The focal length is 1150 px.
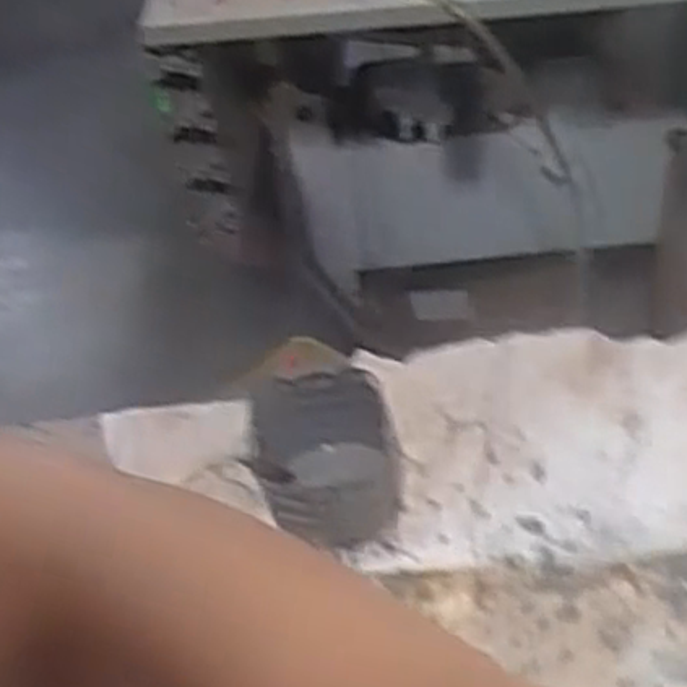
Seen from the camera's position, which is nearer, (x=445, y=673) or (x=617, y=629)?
(x=445, y=673)

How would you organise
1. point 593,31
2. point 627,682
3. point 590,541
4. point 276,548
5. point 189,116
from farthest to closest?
point 593,31 → point 189,116 → point 590,541 → point 627,682 → point 276,548

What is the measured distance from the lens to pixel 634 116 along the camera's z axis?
1.50 metres

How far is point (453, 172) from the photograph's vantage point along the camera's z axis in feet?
5.31

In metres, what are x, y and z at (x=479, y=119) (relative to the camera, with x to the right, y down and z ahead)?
(0.183, -0.300, 1.520)

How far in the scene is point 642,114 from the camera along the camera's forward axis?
149.5 cm

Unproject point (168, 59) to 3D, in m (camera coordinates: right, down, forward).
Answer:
(-0.173, -0.282, 1.145)

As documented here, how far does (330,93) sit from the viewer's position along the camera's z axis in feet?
4.98

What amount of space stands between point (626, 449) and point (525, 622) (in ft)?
0.36

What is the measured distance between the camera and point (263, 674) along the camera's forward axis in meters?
0.34

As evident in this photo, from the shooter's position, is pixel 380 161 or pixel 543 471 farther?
pixel 380 161

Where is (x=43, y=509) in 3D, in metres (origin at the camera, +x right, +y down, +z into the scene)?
(-0.081, 0.045, 0.322)

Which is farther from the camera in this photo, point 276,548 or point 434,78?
point 434,78

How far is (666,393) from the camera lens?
59.2 cm

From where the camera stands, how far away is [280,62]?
57.31 inches

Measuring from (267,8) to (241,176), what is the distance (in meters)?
0.22

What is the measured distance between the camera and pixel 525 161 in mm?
1569

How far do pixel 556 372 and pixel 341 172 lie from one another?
1.09 meters

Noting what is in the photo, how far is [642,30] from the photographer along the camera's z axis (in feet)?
4.56

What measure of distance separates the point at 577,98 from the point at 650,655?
1.17m

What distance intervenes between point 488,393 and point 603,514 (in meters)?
0.09

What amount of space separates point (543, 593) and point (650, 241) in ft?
4.02

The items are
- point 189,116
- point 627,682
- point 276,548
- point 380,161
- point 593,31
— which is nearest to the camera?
point 276,548
